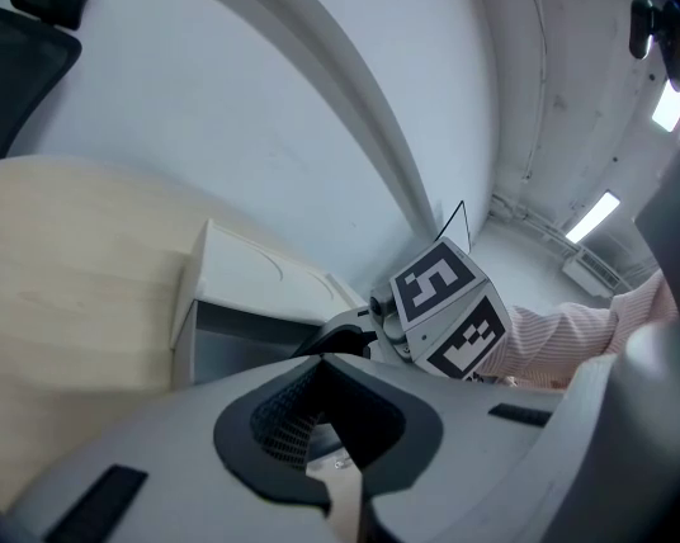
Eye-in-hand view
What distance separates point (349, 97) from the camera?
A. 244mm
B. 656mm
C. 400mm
B. 656mm
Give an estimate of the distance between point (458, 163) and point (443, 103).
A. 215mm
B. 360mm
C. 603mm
C. 603mm
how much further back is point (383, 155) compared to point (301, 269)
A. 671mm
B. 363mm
A. 671mm
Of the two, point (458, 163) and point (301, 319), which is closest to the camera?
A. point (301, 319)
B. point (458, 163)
A. point (301, 319)
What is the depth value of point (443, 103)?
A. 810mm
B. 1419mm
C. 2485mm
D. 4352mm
A. 810mm
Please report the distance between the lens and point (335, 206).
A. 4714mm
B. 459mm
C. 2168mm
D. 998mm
D. 998mm
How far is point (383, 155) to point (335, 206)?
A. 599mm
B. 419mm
B. 419mm
